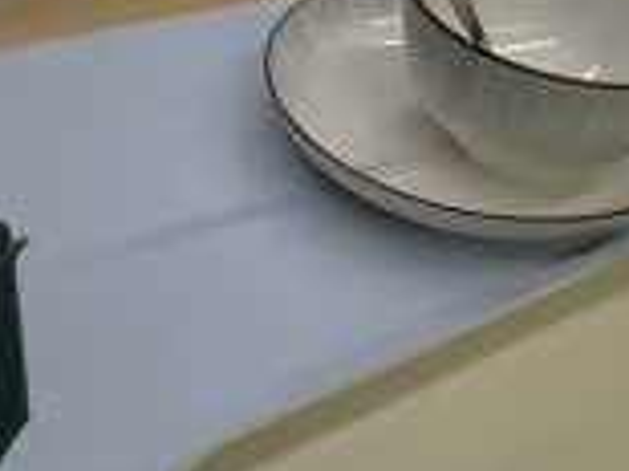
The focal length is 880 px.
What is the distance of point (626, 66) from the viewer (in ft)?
1.159

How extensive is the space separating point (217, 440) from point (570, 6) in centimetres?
23.7

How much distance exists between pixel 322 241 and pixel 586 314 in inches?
3.75

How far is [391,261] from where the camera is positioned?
1.045 feet

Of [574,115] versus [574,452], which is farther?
[574,115]

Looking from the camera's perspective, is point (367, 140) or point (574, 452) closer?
point (574, 452)

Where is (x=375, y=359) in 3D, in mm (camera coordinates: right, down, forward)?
(19, 40, 283)

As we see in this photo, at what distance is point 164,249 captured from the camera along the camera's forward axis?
311 mm

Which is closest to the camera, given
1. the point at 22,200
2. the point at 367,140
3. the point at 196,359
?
the point at 196,359

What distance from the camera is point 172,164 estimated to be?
345 millimetres

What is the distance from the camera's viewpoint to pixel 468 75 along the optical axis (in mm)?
297

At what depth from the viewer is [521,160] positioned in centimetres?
31.4

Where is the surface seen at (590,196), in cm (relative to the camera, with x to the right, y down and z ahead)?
(10.4, -1.5, 33.5)

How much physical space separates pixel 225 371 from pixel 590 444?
11.2 centimetres

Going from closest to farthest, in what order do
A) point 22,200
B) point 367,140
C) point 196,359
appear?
point 196,359
point 22,200
point 367,140

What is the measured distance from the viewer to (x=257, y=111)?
1.238 ft

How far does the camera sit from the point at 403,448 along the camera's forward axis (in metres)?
0.254

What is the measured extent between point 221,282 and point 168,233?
0.100 ft

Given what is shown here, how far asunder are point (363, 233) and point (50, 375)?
12.4 cm

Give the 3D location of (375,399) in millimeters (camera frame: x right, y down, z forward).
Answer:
(18, 48, 261)

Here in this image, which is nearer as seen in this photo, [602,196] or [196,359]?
[196,359]

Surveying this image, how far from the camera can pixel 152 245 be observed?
31.1cm

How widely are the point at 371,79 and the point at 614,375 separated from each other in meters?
0.170
